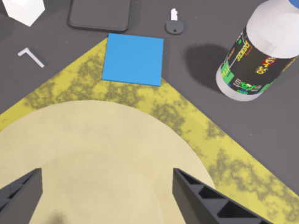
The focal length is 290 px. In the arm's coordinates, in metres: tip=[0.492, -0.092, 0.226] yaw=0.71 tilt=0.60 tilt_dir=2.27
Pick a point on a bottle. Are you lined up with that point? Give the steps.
Bottle: at (266, 44)
Going straight down, the gripper lands at: (106, 212)
Gap right in the picture ≈ 0.140 m
Gap up in the picture ≈ 0.133 m
Picture right, in the arm's axes = (cos(yaw), sin(yaw)) = (cos(0.71), sin(0.71)) = (0.758, 0.652)
Picture up, in the arm's axes = (-sin(yaw), cos(yaw)) = (-0.652, 0.758)
Move = gap right * picture right + gap up * picture up = 0.140 * (0.758, 0.652) + 0.133 * (-0.652, 0.758) = (0.019, 0.192) m
New position = tip + move = (0.492, -0.092) + (0.019, 0.192) = (0.511, 0.100) m
Distance to move = sqrt(0.019^2 + 0.192^2) = 0.193 m
Lined up (within 0.02 m)? 0.193 >= 0.02, so no
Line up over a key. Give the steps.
Key: at (174, 25)
Going straight down, the gripper lands at: (106, 212)
Gap right in the picture ≈ 0.088 m
Gap up in the picture ≈ 0.234 m
Picture right, in the arm's axes = (cos(yaw), sin(yaw)) = (cos(0.71), sin(0.71)) = (0.758, 0.652)
Picture up, in the arm's axes = (-sin(yaw), cos(yaw)) = (-0.652, 0.758)
Move = gap right * picture right + gap up * picture up = 0.088 * (0.758, 0.652) + 0.234 * (-0.652, 0.758) = (-0.086, 0.235) m
New position = tip + move = (0.492, -0.092) + (-0.086, 0.235) = (0.406, 0.143) m
Distance to move = sqrt((-0.086)^2 + 0.235^2) = 0.250 m
Lined up before moving (within 0.02 m)? 0.250 >= 0.02, so no
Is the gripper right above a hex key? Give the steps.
Hex key: at (31, 56)
Going straight down, the gripper lands at: (106, 212)
Gap right in the picture ≈ -0.091 m
Gap up in the picture ≈ 0.184 m
Picture right, in the arm's axes = (cos(yaw), sin(yaw)) = (cos(0.71), sin(0.71)) = (0.758, 0.652)
Picture up, in the arm's axes = (-sin(yaw), cos(yaw)) = (-0.652, 0.758)
Move = gap right * picture right + gap up * picture up = -0.091 * (0.758, 0.652) + 0.184 * (-0.652, 0.758) = (-0.189, 0.080) m
New position = tip + move = (0.492, -0.092) + (-0.189, 0.080) = (0.303, -0.012) m
Distance to move = sqrt((-0.189)^2 + 0.080^2) = 0.205 m
Lined up (within 0.02 m)? 0.205 >= 0.02, so no
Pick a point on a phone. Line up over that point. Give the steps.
Phone: at (102, 5)
Going straight down, the gripper lands at: (106, 212)
Gap right in the picture ≈ -0.006 m
Gap up in the picture ≈ 0.261 m
Picture right, in the arm's axes = (cos(yaw), sin(yaw)) = (cos(0.71), sin(0.71)) = (0.758, 0.652)
Picture up, in the arm's axes = (-sin(yaw), cos(yaw)) = (-0.652, 0.758)
Move = gap right * picture right + gap up * picture up = -0.006 * (0.758, 0.652) + 0.261 * (-0.652, 0.758) = (-0.175, 0.194) m
New position = tip + move = (0.492, -0.092) + (-0.175, 0.194) = (0.317, 0.102) m
Distance to move = sqrt((-0.175)^2 + 0.194^2) = 0.261 m
Lined up before moving (within 0.02 m)? 0.261 >= 0.02, so no
